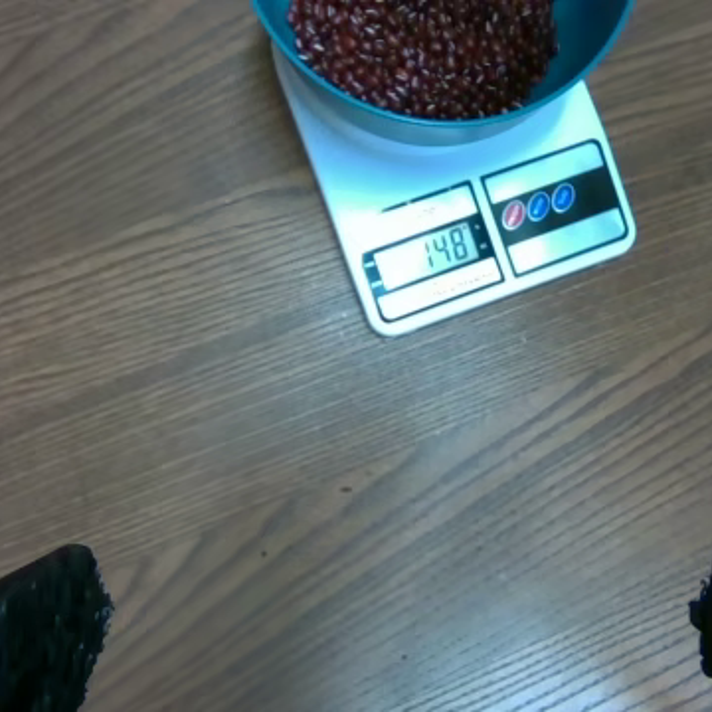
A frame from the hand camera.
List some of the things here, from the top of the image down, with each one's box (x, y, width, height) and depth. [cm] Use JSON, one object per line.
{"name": "red bean", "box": [287, 0, 271, 119], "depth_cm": 29.8}
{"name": "white digital kitchen scale", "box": [275, 49, 360, 287], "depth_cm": 33.4}

